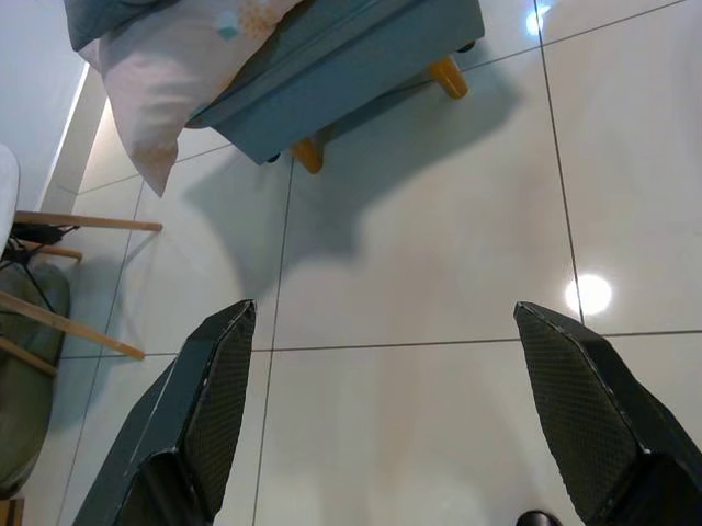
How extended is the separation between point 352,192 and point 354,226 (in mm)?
86

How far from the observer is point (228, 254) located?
1120 mm

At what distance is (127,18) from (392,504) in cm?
84.1

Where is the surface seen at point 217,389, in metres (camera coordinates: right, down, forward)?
(-0.024, 0.024, 0.080)

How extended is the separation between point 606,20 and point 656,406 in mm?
1005

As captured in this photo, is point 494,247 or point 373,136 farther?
point 373,136

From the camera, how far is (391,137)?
0.989 m

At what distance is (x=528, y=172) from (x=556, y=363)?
801 millimetres

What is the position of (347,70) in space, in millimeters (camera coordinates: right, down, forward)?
(-6, -325, 770)

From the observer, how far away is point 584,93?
0.820 m

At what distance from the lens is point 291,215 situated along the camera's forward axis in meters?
1.058

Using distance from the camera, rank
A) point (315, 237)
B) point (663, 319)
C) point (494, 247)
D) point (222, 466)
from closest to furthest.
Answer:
point (222, 466) < point (663, 319) < point (494, 247) < point (315, 237)

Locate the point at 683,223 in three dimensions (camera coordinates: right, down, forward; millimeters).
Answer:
(511, -53, 678)

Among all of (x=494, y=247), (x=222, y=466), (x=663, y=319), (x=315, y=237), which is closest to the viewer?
(x=222, y=466)

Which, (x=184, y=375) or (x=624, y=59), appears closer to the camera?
(x=184, y=375)

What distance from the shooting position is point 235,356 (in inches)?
3.75

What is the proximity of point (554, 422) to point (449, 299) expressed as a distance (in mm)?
732

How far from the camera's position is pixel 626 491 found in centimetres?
7.0

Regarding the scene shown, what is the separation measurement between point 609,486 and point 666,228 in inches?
30.10

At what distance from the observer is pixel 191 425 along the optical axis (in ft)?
0.229

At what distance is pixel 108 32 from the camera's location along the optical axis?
61.1 cm

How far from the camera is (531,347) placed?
0.362ft

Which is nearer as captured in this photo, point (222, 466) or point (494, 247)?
point (222, 466)
